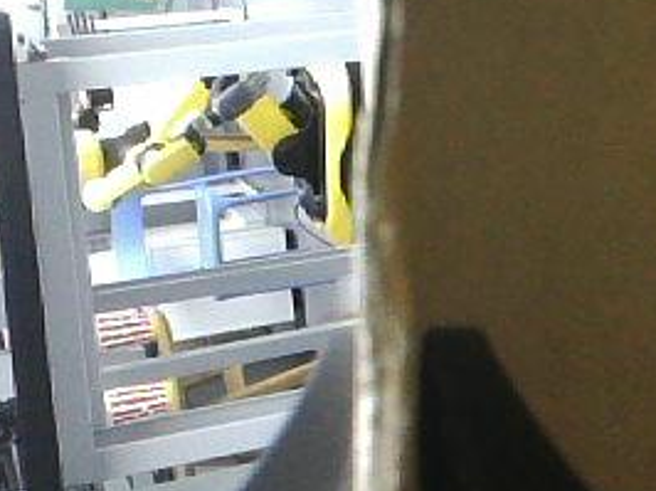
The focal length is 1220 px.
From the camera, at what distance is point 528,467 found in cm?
9.1

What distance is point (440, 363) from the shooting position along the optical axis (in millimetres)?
108

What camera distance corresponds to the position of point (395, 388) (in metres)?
0.106

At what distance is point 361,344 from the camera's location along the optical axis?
0.113m

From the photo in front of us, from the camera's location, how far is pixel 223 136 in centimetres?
277.4

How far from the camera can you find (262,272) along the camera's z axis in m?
2.191

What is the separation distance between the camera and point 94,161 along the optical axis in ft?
8.039

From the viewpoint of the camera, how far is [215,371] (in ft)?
6.958

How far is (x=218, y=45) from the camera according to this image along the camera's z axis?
1524 millimetres
